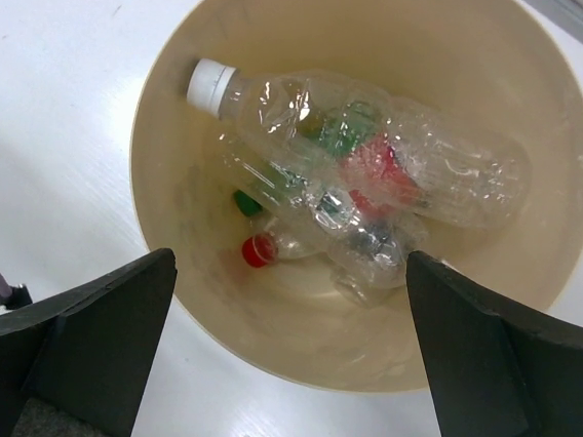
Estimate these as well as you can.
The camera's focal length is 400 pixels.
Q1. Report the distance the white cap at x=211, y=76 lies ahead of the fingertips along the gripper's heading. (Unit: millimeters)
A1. Roughly 122 millimeters.

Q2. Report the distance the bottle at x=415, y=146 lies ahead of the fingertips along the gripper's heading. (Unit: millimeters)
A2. Roughly 158 millimeters.

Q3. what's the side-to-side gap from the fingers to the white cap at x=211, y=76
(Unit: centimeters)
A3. Approximately 4.8 centimeters left.

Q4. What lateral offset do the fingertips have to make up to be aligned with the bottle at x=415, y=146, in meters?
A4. 0.091 meters right.

